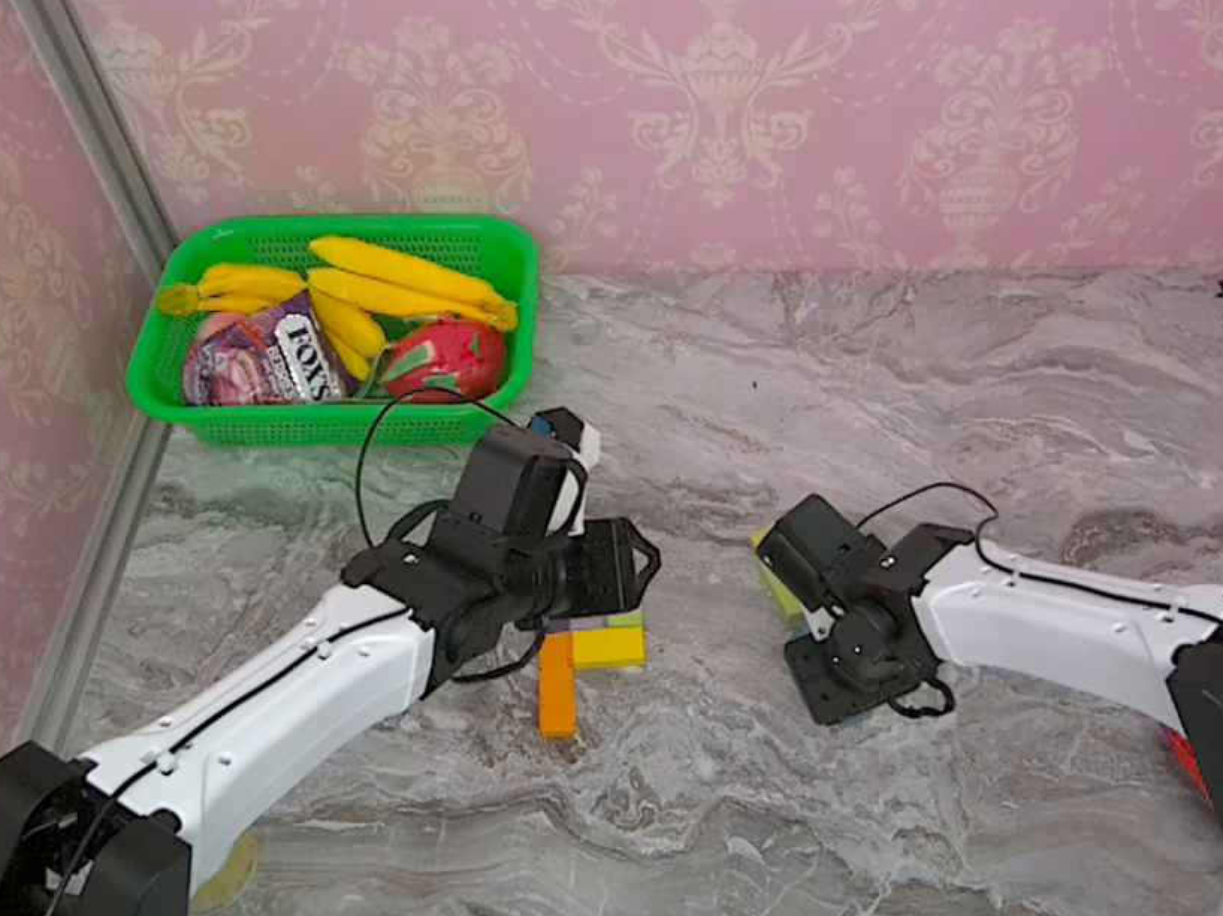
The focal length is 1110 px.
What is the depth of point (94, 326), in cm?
108.2
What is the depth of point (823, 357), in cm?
117.2
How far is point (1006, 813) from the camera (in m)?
0.873
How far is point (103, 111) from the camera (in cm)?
105.6
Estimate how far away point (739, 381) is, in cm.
115.2
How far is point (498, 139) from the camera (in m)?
1.110
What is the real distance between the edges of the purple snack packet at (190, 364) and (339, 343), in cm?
13.9
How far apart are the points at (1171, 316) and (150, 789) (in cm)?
111.0
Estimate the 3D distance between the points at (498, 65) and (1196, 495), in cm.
77.8
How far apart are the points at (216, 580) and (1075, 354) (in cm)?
88.3
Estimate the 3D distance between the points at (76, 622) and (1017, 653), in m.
0.851
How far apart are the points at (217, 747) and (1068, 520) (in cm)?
80.5
